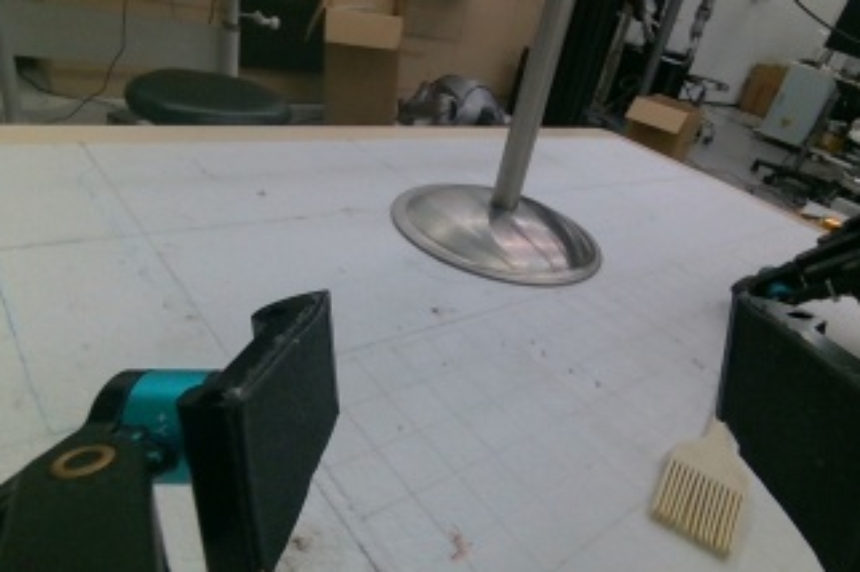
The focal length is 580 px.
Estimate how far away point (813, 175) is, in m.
3.392
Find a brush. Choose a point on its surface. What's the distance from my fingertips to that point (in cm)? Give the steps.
Where the fingertips would meet: pixel (522, 340), depth ~ 11.4 cm
Brush: pixel (703, 490), depth ~ 23.3 cm
Forward = object depth - fingertip depth = 23.3 - 11.4 = 11.9 cm
Right of the fingertips ~ 8.3 cm
Down from the fingertips ~ 6.9 cm
Distance = sqrt(forward**2 + right**2 + down**2) = sqrt(11.9**2 + 8.3**2 + 6.9**2) = 16.1 cm
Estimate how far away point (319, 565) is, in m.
0.171
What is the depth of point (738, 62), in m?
4.164
